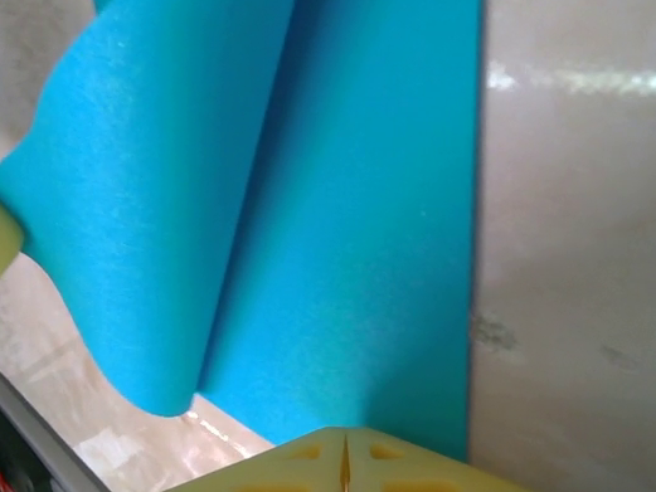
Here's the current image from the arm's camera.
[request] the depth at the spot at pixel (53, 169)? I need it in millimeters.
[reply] 84 millimeters, roughly.
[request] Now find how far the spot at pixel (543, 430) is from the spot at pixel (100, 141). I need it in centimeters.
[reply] Approximately 7.8 centimeters.
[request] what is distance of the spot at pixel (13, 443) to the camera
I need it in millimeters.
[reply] Depth: 318 millimeters.
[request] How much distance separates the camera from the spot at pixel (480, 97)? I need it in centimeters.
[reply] Roughly 6.4 centimeters from the viewpoint.
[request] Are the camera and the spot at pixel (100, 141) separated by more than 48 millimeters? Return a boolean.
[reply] True
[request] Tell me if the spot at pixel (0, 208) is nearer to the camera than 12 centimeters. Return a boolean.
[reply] True
